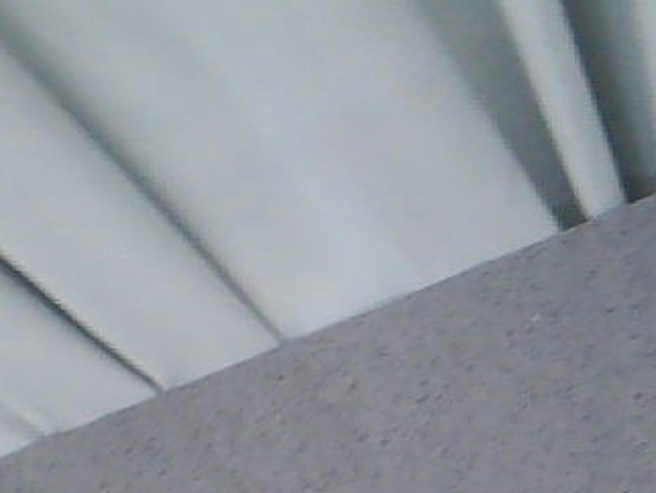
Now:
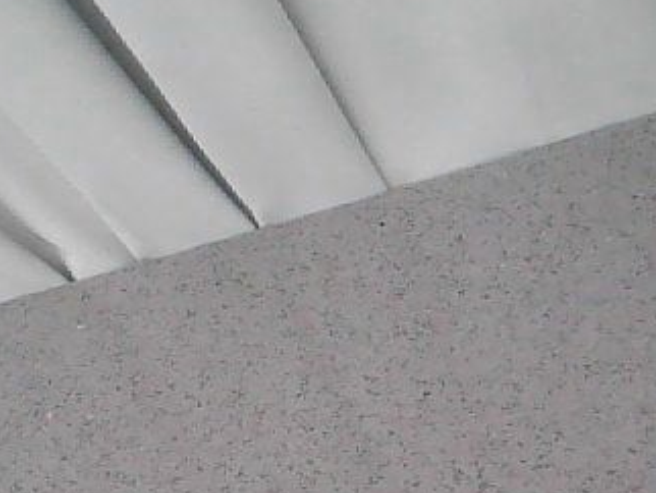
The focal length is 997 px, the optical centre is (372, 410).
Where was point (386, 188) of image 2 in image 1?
[279, 342]
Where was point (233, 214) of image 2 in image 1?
[135, 384]
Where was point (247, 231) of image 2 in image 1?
[151, 397]
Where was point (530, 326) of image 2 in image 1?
[430, 467]
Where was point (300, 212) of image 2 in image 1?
[202, 373]
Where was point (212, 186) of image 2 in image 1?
[113, 360]
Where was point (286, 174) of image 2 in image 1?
[183, 341]
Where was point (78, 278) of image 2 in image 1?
out of view
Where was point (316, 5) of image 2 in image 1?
[190, 192]
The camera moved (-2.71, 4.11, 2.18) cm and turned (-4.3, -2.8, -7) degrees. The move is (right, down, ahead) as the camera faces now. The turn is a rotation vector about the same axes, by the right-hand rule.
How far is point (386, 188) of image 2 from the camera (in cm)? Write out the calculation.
In image 1: (279, 342)
Lens distortion: small
With the camera's turn undone = (279, 342) rotated by (4.3, 2.8, 7) degrees = (341, 259)
Parallax in y = 259 - 188 = 71 px
Pixels from centre = 259 - 410 = -151 px
Depth = (focal length · move down - pixels from centre · move ahead) / parallax = (997 · 4.11 - (-151) · 2.18) / 71 = (4097.67 - (-329.18)) / 71 = 4426.85 / 71 = 62.4 cm
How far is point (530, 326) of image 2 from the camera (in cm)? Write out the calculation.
In image 1: (430, 467)
Lens distortion: small
With the camera's turn undone = (430, 467) rotated by (4.3, 2.8, 7) degrees = (476, 402)
Parallax in y = 402 - 326 = 76 px
Pixels from centre = 402 - 410 = -8 px
Depth = (focal length · move down - pixels from centre · move ahead) / parallax = (997 · 4.11 - (-8) · 2.18) / 76 = (4097.67 - (-17.44)) / 76 = 4115.11 / 76 = 54.1 cm
